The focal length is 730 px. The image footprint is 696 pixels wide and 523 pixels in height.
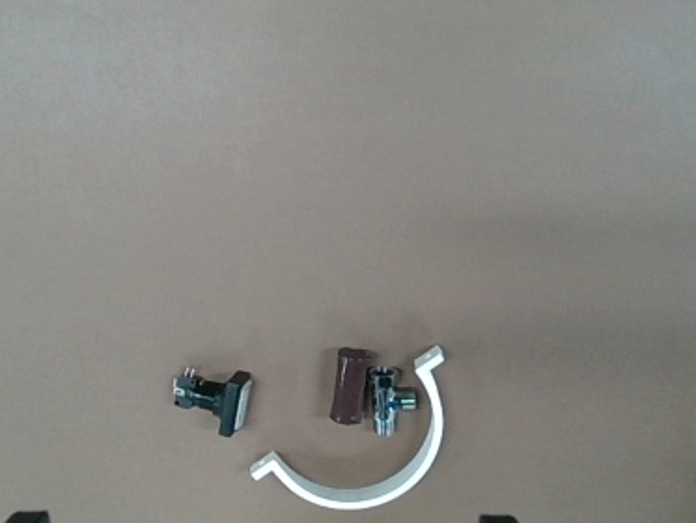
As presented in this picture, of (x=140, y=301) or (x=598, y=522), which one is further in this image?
(x=598, y=522)

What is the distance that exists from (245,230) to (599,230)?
29.7 cm

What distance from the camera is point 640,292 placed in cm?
62.9

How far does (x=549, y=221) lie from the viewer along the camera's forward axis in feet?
2.02

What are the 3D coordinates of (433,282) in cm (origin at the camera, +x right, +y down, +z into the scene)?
(7.2, 1.9, 62.2)

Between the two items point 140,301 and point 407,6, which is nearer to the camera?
point 407,6

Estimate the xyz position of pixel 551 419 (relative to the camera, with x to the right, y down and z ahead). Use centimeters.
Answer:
(18.0, 14.0, 64.8)

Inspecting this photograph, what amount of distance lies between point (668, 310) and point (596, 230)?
3.83 inches

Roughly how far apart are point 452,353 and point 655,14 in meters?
0.32

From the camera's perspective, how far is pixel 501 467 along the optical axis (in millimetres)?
655

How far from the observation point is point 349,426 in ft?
2.11

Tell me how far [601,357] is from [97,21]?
50.7cm

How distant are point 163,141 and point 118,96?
0.165 feet

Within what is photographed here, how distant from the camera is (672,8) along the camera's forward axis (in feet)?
1.92

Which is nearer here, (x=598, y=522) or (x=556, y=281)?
(x=556, y=281)

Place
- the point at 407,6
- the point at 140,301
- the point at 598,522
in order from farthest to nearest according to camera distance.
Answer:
the point at 598,522, the point at 140,301, the point at 407,6

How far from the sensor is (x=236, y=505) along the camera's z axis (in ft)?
2.15

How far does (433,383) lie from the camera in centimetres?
61.6

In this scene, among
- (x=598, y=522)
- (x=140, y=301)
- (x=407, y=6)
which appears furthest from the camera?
(x=598, y=522)

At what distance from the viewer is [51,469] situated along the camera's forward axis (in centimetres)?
64.3

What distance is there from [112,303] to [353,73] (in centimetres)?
28.1

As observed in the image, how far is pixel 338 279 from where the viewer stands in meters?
0.62

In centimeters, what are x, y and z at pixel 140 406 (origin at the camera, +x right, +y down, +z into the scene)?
(-18.5, 12.9, 63.4)
